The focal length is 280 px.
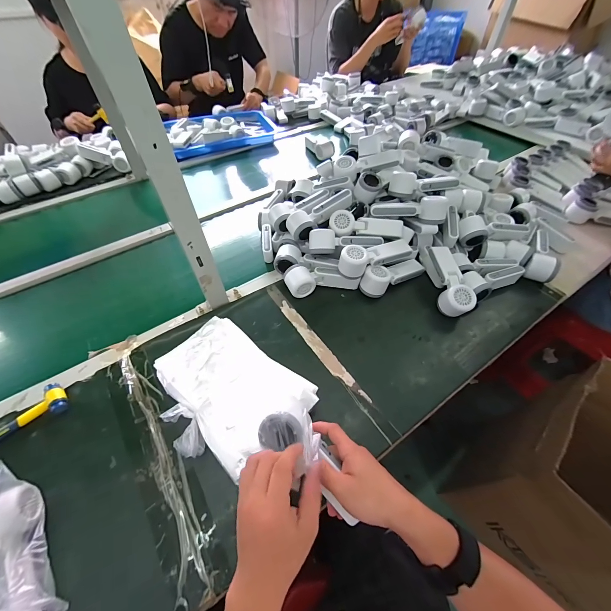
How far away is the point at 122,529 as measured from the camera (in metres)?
0.392

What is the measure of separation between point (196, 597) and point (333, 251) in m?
0.598

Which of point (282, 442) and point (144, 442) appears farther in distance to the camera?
point (144, 442)

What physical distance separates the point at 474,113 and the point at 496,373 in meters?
1.084

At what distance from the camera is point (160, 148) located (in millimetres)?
362

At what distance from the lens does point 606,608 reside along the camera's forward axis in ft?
2.048

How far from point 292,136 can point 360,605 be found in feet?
4.705

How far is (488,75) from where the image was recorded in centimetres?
127.8

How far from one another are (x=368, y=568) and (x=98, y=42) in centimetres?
77.8

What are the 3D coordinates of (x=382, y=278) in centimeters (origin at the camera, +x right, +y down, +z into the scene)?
(16.4, -5.8, 60.5)

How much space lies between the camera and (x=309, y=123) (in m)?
1.276

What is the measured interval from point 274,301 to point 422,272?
0.360 metres

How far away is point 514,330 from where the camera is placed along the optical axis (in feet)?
1.946

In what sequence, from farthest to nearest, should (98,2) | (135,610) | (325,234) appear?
1. (325,234)
2. (135,610)
3. (98,2)

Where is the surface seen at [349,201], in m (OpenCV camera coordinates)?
(0.104, -0.246, 0.673)

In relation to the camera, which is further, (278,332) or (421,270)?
(421,270)

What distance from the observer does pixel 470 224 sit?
2.148 ft

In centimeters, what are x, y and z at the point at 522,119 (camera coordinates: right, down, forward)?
(80.8, -69.3, 105.7)

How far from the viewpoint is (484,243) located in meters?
0.670

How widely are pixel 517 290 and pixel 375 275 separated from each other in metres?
0.338

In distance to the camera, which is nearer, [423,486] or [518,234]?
[518,234]

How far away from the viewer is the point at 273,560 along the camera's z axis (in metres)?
0.267

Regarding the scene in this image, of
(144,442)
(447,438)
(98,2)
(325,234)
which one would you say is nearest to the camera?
(98,2)
